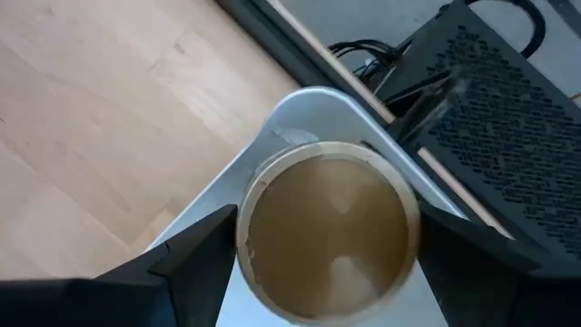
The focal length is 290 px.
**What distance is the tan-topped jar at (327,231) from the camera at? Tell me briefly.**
The distance between the lens and the tan-topped jar at (327,231) is 9.3 centimetres.

